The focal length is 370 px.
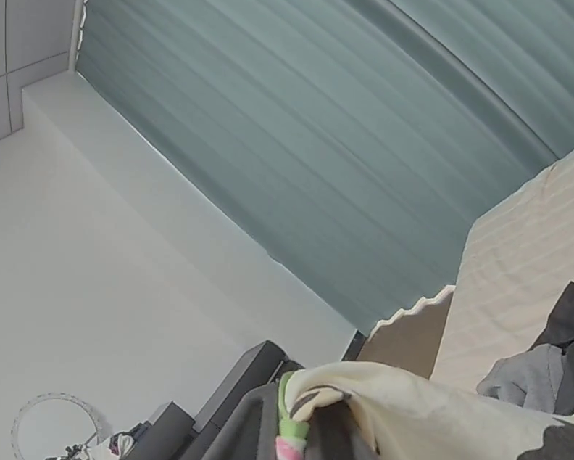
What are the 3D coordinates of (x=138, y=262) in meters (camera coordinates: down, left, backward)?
(0.230, 1.007, -2.446)

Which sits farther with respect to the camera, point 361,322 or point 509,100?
point 361,322

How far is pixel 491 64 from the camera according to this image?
121.1 centimetres

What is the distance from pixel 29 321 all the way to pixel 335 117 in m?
2.081

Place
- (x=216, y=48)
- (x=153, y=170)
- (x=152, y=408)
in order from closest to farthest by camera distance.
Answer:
(x=216, y=48)
(x=152, y=408)
(x=153, y=170)

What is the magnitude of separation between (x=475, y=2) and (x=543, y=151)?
627mm

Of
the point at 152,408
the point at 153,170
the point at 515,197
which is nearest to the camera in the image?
the point at 515,197

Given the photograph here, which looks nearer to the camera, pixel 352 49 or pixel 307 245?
pixel 352 49

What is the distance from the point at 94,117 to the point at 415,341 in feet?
8.168

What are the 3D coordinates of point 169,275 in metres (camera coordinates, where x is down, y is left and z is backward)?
(0.307, 0.775, -2.418)

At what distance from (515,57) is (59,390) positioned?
270.7 cm

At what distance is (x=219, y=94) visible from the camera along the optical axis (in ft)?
6.384

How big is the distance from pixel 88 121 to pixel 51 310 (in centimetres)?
127.6

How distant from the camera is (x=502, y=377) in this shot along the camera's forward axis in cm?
53.9

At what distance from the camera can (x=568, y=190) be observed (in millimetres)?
883

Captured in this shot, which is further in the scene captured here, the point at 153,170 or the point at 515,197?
the point at 153,170

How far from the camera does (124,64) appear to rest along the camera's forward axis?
2.168 meters

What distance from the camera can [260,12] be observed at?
5.056 ft

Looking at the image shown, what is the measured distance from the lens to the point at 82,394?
1906mm

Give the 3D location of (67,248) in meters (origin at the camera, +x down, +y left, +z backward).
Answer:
(0.143, 1.442, -2.259)

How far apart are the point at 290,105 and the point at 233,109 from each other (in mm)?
370

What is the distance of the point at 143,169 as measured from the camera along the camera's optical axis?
2363 mm

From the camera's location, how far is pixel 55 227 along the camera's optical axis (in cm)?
227.9
